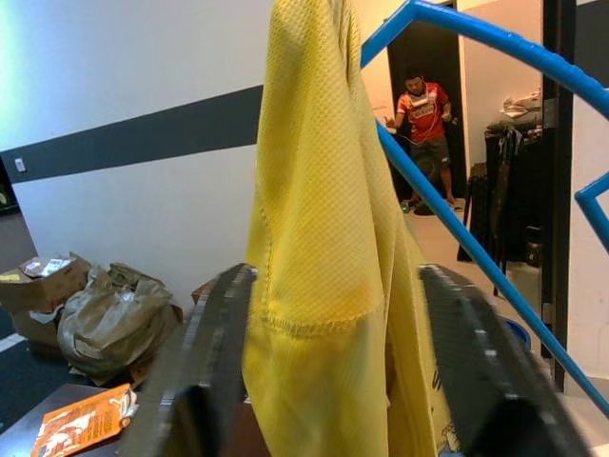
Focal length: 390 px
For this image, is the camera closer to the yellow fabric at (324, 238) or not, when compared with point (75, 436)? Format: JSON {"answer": true}
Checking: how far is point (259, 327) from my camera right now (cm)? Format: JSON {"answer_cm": 12.8}
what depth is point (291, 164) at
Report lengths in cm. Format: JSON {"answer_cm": 12.2}
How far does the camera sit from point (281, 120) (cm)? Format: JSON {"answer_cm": 12.2}
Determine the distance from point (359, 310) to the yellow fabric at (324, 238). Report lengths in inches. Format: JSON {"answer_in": 0.9}
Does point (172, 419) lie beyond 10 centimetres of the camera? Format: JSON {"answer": false}
